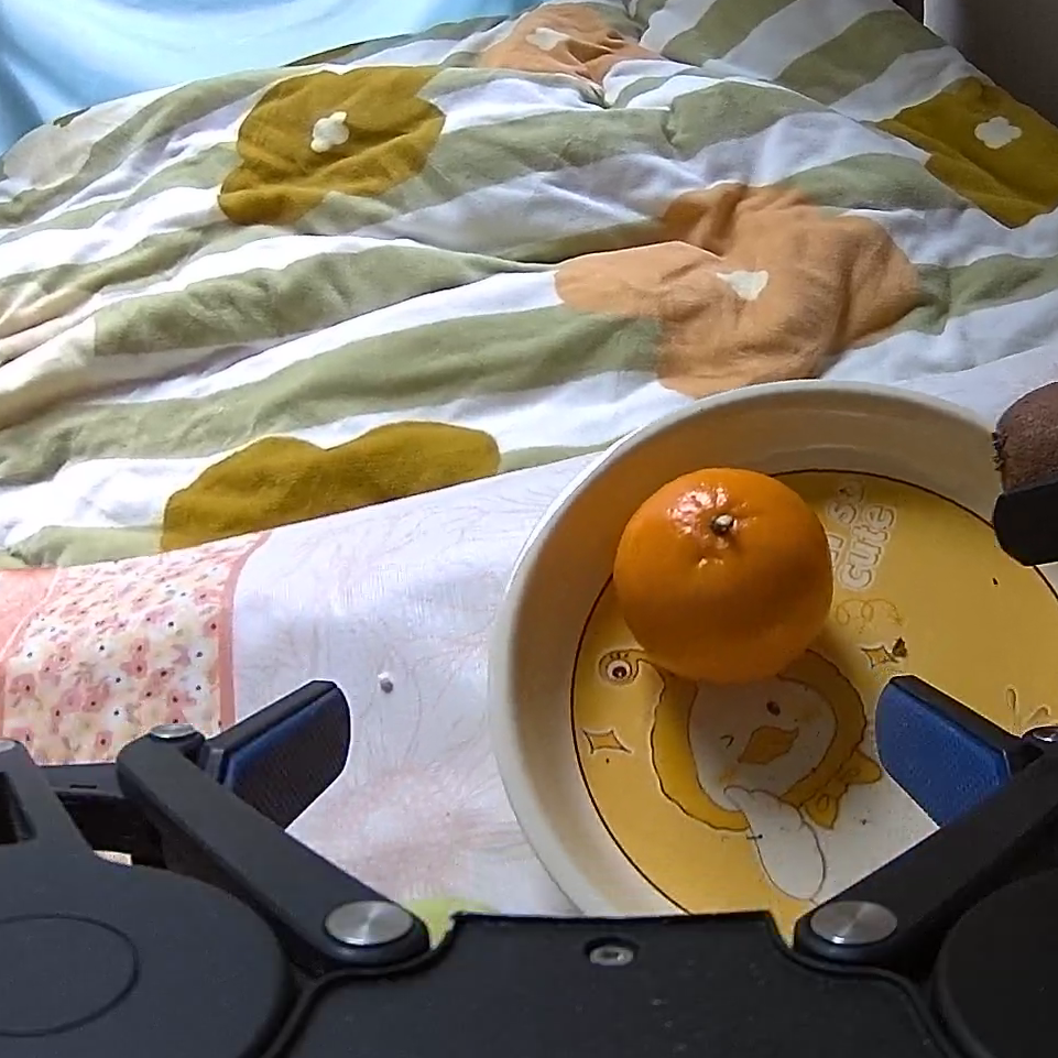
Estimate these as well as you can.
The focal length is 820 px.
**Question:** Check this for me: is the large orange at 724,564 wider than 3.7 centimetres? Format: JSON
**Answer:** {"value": true}

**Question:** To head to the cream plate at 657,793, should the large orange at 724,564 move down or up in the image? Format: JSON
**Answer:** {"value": "down"}

